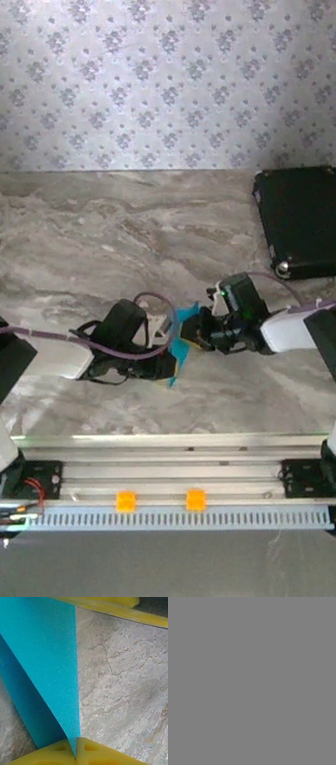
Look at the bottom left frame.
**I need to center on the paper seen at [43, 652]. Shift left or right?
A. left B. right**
A

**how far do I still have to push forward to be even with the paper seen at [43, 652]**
0.2 in.

